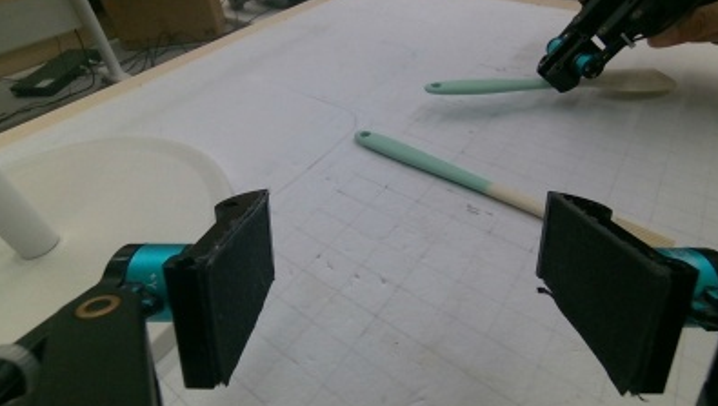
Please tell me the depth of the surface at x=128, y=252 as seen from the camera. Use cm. That's 8.0cm.
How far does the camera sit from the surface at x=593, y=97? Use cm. Looks like 31.9cm.
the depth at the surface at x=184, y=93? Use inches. Maybe 14.4in.
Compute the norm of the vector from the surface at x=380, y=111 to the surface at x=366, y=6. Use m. I'd say 0.270m.
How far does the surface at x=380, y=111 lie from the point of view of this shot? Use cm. I'd say 32.1cm.
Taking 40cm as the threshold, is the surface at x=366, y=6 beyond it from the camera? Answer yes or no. yes
